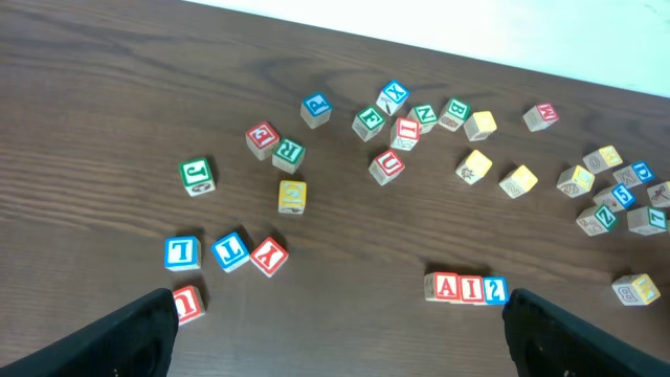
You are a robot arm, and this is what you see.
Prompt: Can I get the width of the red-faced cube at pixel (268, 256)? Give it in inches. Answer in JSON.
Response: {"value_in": 1.2}

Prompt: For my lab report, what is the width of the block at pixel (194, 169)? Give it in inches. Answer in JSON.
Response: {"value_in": 1.2}

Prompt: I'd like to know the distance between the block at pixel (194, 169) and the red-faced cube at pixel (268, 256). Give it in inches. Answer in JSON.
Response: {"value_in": 5.1}

